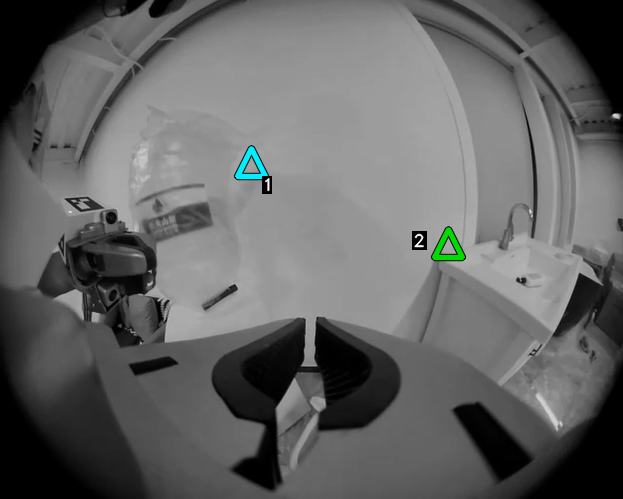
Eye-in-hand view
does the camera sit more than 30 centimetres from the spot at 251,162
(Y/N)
Y
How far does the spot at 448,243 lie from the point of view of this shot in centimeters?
54.9 centimetres
